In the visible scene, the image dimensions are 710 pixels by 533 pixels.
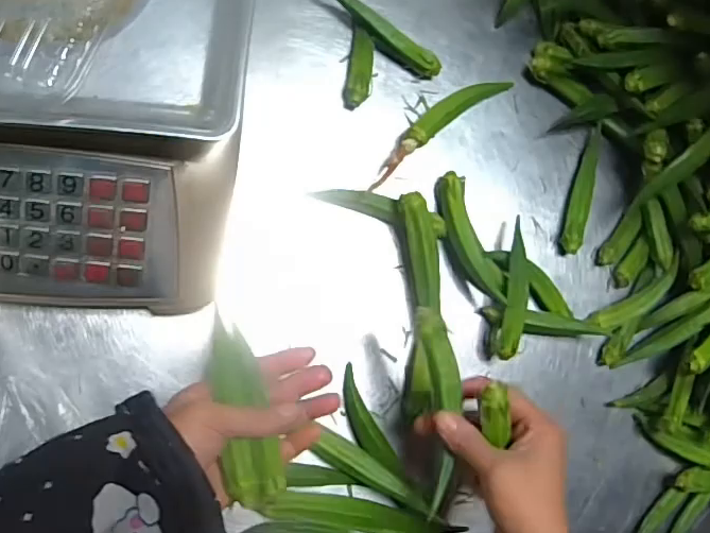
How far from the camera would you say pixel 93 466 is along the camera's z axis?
28.4 centimetres

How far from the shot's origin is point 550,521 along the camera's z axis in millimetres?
366

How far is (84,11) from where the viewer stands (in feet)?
1.147

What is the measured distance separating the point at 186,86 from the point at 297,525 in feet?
1.024

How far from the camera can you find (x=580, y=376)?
0.539 meters

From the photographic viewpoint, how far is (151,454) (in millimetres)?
299

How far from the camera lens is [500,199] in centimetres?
53.6

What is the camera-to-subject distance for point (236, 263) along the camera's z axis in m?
0.491

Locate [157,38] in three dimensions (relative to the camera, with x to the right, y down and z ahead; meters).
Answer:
(-0.114, -0.137, 0.360)

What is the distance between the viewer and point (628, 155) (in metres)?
0.567

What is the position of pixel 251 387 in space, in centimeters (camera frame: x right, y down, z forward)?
(-6.0, 7.1, 37.8)

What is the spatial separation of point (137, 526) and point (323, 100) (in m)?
0.345

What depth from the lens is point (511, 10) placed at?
53.6 centimetres

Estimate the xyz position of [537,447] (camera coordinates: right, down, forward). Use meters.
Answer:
(0.117, 0.111, 0.387)
